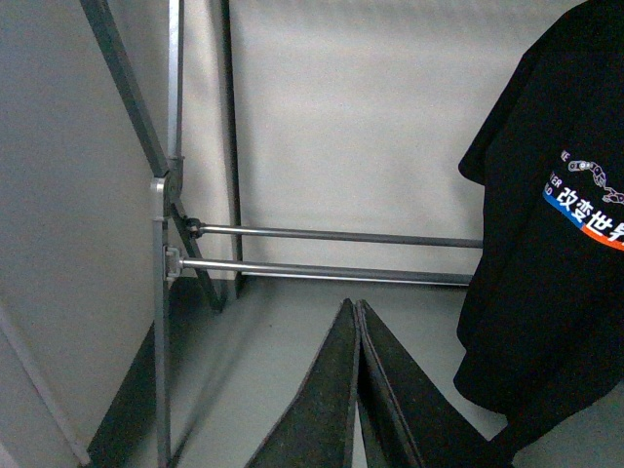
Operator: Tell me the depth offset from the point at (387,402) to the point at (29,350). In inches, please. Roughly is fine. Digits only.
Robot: 25
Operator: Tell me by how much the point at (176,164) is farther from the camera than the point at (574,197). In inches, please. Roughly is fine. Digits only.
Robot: 15
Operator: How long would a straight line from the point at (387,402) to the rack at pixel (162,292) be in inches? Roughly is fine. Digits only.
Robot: 38
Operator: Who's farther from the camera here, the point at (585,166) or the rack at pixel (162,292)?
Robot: rack at pixel (162,292)
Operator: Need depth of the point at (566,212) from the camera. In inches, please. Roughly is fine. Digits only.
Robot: 23
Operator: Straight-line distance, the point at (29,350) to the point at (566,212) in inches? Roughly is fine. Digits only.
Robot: 38
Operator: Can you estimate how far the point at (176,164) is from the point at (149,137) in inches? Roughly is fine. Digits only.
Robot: 8
